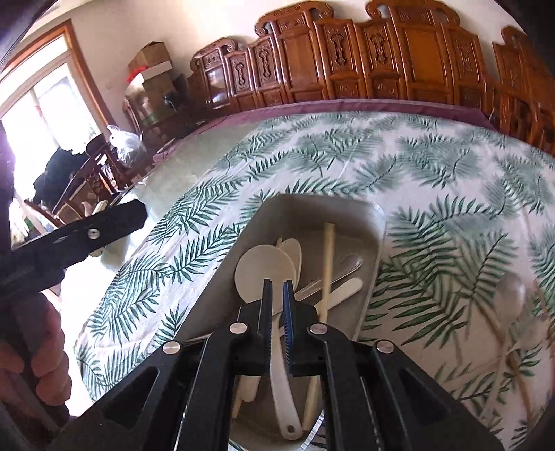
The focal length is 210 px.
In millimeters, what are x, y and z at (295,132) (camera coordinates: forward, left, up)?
(464, -46, 241)

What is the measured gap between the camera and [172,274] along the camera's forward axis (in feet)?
0.876

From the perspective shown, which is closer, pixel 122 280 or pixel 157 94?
pixel 122 280

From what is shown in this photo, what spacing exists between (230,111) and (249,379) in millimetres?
1658

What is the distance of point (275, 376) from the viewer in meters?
0.128

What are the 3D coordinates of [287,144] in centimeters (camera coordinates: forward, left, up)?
(42.8, -2.3, 19.0)

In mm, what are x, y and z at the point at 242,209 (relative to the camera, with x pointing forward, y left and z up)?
(314, 50, 37)

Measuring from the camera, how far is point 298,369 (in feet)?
0.212

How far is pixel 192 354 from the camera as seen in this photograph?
69 millimetres

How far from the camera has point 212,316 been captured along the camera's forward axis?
0.168 m

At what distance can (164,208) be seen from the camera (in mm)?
413

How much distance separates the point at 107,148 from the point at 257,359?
4.478 ft

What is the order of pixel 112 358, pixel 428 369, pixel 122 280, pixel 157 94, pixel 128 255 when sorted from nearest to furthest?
1. pixel 428 369
2. pixel 112 358
3. pixel 122 280
4. pixel 128 255
5. pixel 157 94

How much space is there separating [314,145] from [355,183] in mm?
155

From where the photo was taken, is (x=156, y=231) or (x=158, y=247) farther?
(x=156, y=231)

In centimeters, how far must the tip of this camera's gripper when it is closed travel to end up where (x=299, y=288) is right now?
7.2

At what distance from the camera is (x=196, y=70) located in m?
1.283

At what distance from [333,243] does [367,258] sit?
0.132 feet

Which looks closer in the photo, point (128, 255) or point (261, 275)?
point (261, 275)

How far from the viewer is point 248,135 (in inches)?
21.57

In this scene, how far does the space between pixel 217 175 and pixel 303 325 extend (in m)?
0.405

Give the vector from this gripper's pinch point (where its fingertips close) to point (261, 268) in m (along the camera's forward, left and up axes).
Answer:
(0.060, 0.015, 0.006)

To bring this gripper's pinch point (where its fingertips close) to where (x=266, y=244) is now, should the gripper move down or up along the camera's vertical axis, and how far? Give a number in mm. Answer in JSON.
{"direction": "up", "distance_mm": 26}

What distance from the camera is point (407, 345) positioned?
0.131 m

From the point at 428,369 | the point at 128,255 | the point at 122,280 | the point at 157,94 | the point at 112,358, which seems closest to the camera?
the point at 428,369

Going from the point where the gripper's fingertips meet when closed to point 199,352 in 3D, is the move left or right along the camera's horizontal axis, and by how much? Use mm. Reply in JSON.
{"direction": "left", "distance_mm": 31}

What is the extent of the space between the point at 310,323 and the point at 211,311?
11.1 cm
